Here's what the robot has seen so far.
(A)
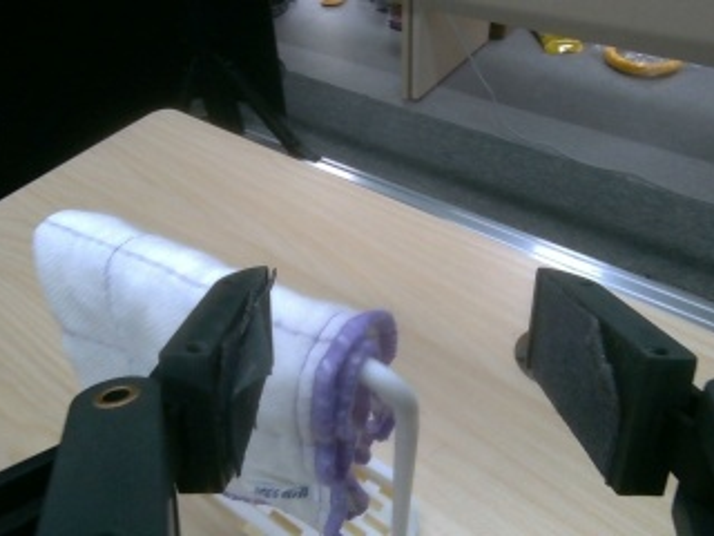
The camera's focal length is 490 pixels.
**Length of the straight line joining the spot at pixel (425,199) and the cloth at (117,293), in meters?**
1.27

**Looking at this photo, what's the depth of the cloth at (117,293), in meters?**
0.16

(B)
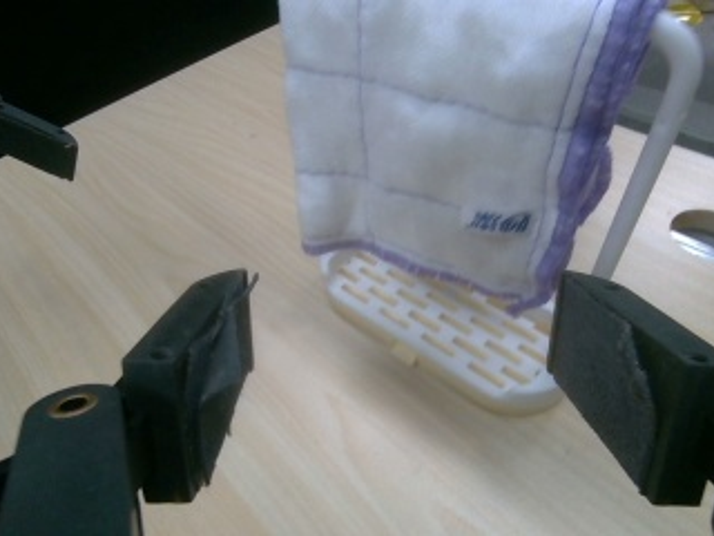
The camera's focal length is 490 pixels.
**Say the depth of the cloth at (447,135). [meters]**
0.17

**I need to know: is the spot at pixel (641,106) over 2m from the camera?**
No.

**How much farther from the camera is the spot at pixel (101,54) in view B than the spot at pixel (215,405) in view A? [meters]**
0.80

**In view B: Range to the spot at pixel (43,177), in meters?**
0.46

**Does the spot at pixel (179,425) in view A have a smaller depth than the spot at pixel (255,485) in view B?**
Yes.

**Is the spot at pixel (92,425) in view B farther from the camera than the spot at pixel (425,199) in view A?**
No.

